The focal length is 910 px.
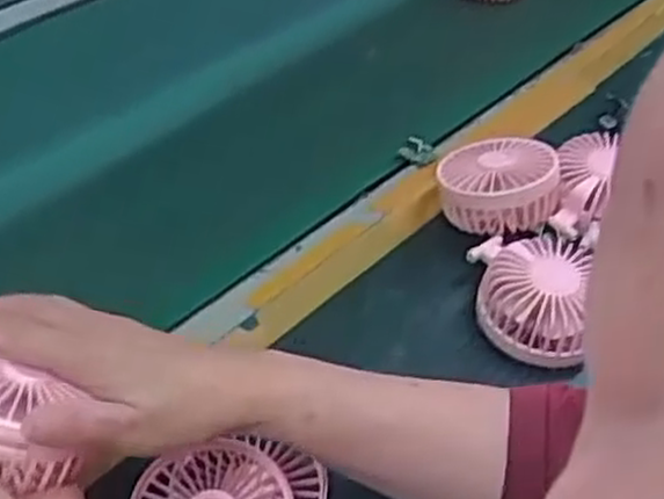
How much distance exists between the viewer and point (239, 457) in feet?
1.731

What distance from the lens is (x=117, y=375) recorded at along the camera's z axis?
1.457 ft

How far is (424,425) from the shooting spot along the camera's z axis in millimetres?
483

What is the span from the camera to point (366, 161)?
0.858 m

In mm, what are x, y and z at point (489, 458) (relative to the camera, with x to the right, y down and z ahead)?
(84, 111, 488)

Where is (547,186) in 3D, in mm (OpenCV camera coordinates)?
(153, -45, 650)

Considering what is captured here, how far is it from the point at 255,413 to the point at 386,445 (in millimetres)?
74

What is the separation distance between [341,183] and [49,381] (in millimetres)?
453

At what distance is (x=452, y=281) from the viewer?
659 millimetres

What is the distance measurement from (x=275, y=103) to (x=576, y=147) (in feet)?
0.838

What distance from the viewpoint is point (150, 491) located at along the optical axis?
50.8 cm

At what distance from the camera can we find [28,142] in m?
1.017

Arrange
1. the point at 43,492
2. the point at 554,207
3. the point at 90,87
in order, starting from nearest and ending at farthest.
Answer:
the point at 43,492
the point at 554,207
the point at 90,87

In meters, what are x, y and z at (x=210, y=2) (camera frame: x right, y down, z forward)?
(-0.142, -0.288, 1.061)

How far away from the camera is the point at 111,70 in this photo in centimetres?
105.5

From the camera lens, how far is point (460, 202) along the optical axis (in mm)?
655

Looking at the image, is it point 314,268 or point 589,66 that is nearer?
point 314,268

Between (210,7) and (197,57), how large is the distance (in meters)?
0.087

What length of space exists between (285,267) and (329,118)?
0.217 m

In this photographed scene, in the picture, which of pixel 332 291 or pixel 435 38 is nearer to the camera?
pixel 332 291

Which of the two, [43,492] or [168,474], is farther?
[168,474]

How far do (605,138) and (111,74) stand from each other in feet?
1.972

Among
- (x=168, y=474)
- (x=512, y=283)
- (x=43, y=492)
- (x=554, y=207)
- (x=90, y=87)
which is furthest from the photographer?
(x=90, y=87)
